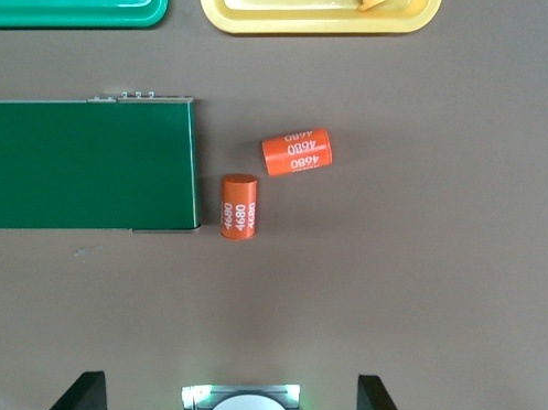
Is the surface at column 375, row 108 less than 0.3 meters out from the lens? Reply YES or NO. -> NO
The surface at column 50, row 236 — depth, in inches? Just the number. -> 23.3
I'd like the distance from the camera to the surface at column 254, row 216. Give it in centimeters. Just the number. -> 59.7
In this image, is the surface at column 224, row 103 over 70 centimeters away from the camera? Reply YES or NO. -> NO
